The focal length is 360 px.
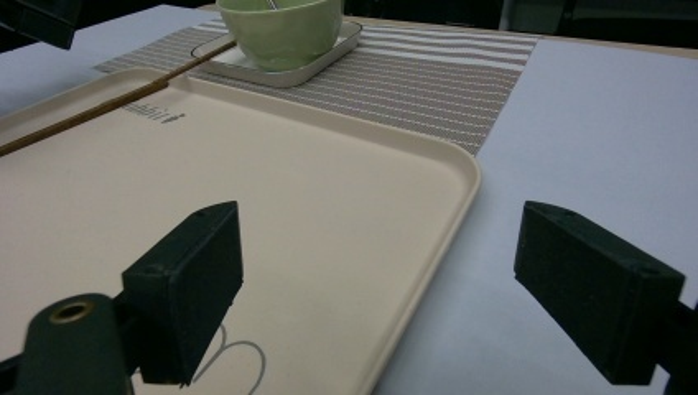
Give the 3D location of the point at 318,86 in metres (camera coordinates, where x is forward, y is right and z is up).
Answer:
(0.328, -0.027, 0.102)

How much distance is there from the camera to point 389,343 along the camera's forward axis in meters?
0.13

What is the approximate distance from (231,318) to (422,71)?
0.27m

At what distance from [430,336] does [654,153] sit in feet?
0.64

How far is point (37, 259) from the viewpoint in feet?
0.64

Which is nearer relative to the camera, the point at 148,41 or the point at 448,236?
the point at 448,236

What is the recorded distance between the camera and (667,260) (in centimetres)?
16.5

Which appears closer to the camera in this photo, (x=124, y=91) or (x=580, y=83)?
(x=580, y=83)

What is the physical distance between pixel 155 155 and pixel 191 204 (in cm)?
7.4

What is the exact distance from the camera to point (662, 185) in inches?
7.98

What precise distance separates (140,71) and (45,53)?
0.742 ft

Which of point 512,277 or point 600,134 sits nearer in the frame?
point 512,277

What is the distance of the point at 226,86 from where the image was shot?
1.027 ft

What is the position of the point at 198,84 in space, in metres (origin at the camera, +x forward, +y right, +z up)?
(0.330, -0.139, 0.104)

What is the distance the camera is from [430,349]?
143mm

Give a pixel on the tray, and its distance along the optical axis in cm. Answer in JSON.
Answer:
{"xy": [404, 185], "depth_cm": 21.6}

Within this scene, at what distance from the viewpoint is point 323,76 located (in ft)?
1.13

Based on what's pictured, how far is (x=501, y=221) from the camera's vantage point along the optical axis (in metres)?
0.19
